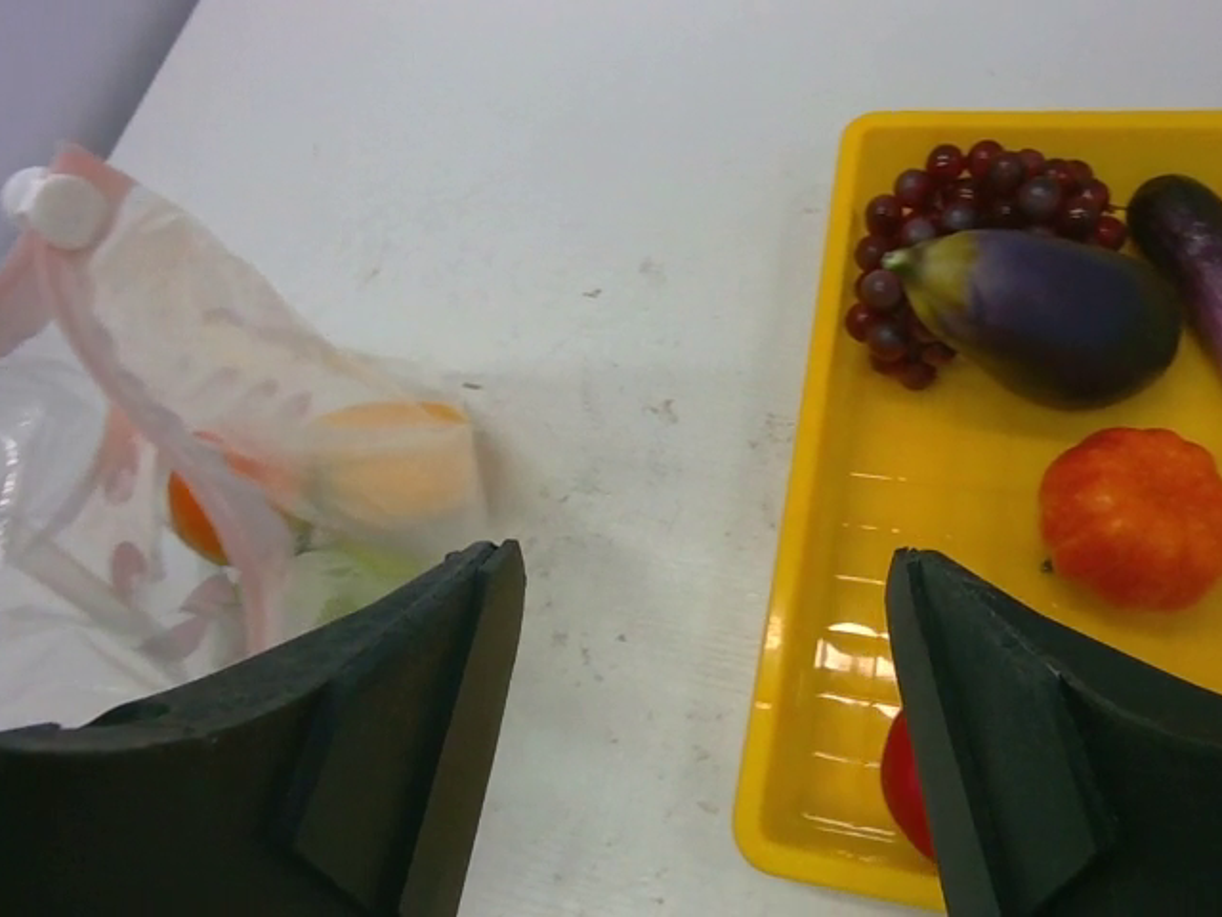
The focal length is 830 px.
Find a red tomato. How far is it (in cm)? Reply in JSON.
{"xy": [900, 810], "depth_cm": 32.0}
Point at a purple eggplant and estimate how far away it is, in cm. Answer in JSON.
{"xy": [1186, 234], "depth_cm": 40.0}
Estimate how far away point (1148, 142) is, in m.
0.411
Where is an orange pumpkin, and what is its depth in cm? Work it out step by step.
Pixel: (1137, 497)
Endpoints: (1140, 430), (1140, 608)
Span in pixels = 608 − 430 = 178 px
Physical span ≈ 7.4 cm
Depth = focal length × physical span ÷ span in pixels = 830 × 7.4 ÷ 178 = 34.5 cm
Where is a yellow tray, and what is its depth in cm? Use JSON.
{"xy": [917, 463], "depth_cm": 42.5}
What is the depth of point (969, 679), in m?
0.107
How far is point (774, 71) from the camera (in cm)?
54.6
